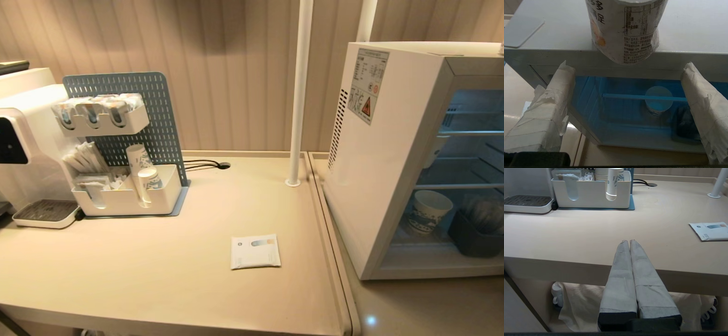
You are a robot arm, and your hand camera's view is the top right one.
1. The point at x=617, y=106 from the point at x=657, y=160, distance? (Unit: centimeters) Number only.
20.4
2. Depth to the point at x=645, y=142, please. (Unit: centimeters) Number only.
47.6
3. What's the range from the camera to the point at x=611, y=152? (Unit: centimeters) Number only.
51.8
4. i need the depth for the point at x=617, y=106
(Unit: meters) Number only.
0.533
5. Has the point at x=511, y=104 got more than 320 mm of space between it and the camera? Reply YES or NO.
YES
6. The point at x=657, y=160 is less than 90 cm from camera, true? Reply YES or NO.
YES
